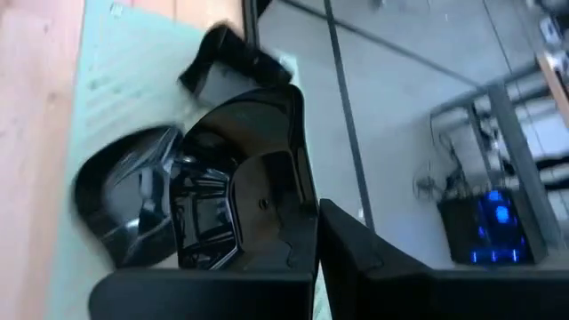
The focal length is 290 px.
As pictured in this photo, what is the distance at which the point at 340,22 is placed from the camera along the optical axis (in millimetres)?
2259

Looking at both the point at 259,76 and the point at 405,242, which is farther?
the point at 405,242

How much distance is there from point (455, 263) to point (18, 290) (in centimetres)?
238.3

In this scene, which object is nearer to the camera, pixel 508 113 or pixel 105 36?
pixel 105 36

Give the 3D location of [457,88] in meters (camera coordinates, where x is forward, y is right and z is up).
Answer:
(3.018, 1.820, 0.780)

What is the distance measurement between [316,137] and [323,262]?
1637mm

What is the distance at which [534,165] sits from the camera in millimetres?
2001

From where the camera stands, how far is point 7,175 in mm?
281

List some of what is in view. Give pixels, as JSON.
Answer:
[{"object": "glossy black plate", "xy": [253, 191]}]

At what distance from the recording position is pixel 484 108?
2.371 meters

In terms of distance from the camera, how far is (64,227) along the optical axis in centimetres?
29.1

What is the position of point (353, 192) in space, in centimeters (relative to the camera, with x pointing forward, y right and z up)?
(172.1, 40.4, -18.4)

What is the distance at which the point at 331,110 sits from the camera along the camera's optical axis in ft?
6.103

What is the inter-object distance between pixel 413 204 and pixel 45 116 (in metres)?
2.079

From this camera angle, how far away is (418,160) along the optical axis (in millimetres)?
2212

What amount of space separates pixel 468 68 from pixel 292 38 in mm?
2572

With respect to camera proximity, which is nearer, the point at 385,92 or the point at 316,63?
the point at 316,63

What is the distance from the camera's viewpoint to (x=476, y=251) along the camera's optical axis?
1.953 meters
